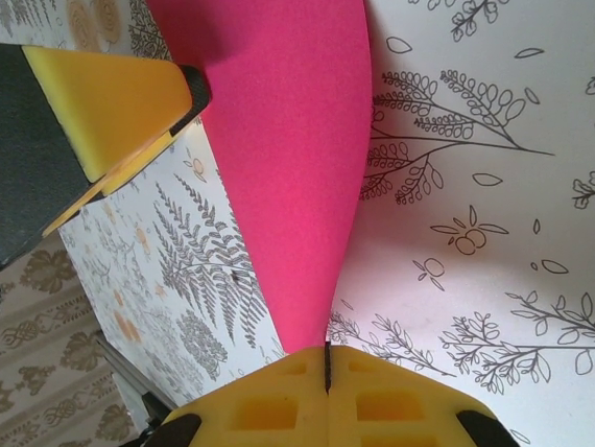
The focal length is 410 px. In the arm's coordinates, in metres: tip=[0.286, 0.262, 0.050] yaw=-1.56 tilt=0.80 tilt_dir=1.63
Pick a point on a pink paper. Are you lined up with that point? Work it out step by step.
Pink paper: at (274, 28)
Spot straight below the gripper: (422, 290)
Error right in the image: about -0.054 m
Error up in the image: about 0.068 m
Image right, in the arm's axes = (cos(yaw), sin(yaw)) = (cos(-1.56), sin(-1.56)) = (0.011, -1.000)
Image up, in the arm's axes = (-sin(yaw), cos(yaw)) = (1.000, 0.011)
Move = error right * image right + error up * image up = -0.054 * (0.011, -1.000) + 0.068 * (1.000, 0.011) = (0.067, 0.055) m
New position = tip + move = (0.286, 0.262) + (0.067, 0.055) = (0.353, 0.317) m
Length of the move = sqrt(0.067^2 + 0.055^2) = 0.087 m
Lined up (within 0.02 m)? 0.087 >= 0.02, so no
